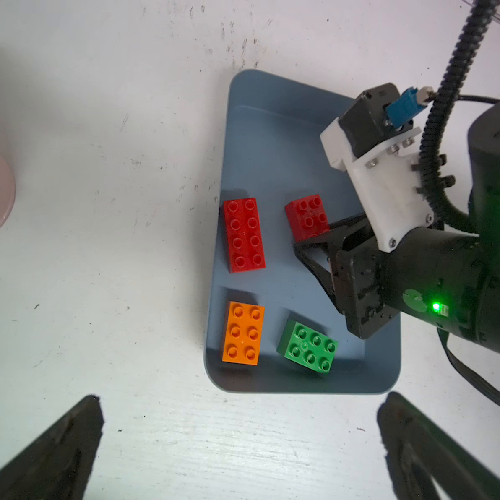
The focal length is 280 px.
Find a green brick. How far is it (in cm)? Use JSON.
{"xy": [305, 347], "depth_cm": 26.0}
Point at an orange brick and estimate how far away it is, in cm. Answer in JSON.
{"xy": [246, 315], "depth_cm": 25.0}
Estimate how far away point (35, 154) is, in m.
0.244
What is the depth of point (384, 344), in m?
0.279
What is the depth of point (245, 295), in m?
0.274
